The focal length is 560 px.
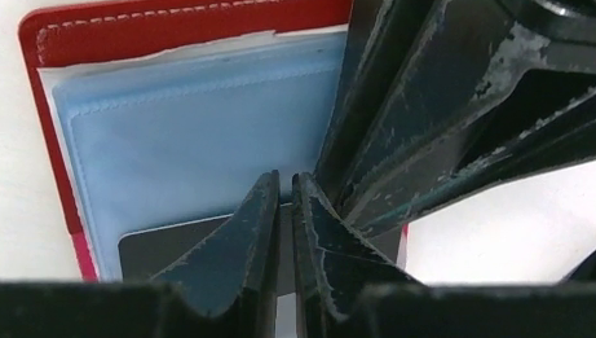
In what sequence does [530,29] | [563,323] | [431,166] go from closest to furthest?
[563,323]
[530,29]
[431,166]

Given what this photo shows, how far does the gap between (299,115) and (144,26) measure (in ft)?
0.15

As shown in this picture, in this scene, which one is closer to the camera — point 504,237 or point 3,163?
point 3,163

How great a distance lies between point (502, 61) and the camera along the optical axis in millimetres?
85

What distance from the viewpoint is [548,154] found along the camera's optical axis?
12.8 centimetres

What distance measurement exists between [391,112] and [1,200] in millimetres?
97

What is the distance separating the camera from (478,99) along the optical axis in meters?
0.09

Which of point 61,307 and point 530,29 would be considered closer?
point 61,307

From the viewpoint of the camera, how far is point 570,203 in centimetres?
22.8

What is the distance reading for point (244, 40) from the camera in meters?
0.14

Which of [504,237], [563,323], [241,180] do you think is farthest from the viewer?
[504,237]

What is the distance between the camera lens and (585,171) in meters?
0.22

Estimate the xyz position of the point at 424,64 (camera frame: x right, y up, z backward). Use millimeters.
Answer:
(24, 20, -103)

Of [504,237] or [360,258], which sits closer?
[360,258]

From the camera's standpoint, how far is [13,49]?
121mm

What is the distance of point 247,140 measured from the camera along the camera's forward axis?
0.14m

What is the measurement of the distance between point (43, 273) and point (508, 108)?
12.6 cm

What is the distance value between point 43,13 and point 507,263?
195mm

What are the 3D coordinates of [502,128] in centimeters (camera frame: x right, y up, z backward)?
(4.1, 0.8, -11.3)

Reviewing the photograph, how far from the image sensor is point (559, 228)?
23.4 cm

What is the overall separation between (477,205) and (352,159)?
3.57 inches

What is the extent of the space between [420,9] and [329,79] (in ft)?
0.12

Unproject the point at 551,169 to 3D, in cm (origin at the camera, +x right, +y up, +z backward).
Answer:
(5.8, 0.0, -12.8)
